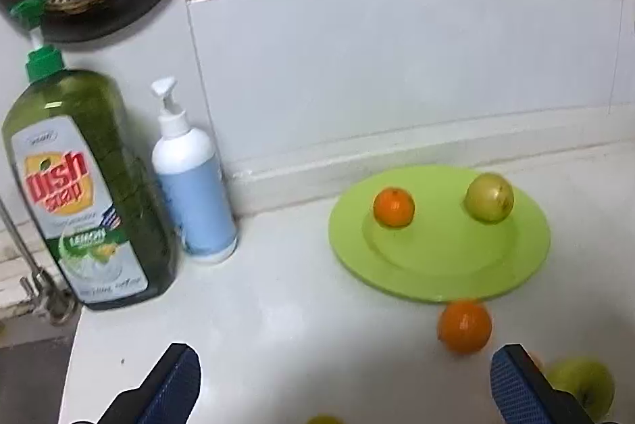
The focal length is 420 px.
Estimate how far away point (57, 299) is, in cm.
36.8
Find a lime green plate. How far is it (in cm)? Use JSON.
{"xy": [438, 275], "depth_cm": 36.2}
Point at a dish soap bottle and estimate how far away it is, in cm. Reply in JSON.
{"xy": [94, 191], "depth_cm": 29.0}
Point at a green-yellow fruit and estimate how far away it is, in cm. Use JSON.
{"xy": [489, 197], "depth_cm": 39.2}
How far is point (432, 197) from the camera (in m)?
0.461
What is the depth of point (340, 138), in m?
0.470
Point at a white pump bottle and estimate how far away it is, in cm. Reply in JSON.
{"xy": [193, 184], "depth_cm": 35.0}
